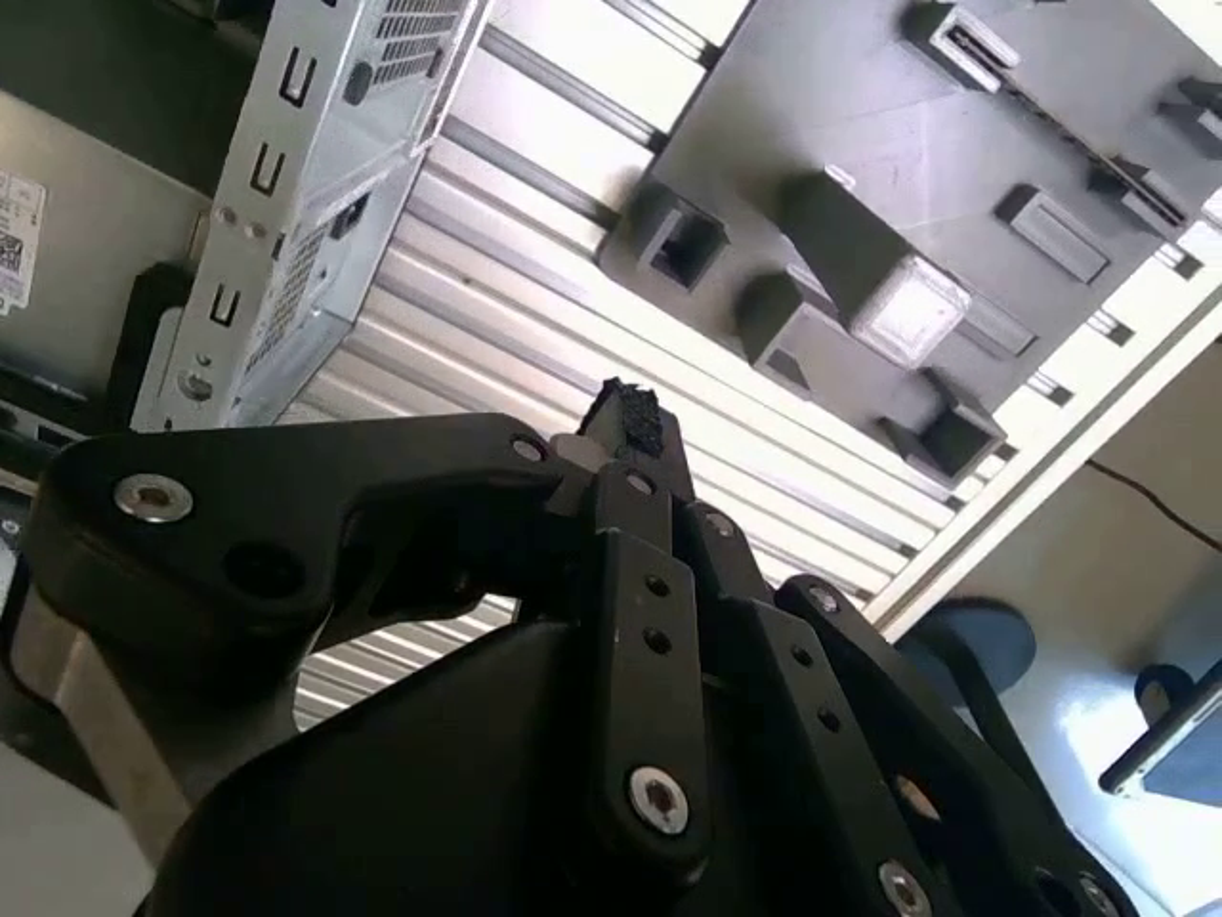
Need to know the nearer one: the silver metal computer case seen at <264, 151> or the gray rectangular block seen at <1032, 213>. the silver metal computer case
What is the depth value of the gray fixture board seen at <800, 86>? 31.1 centimeters
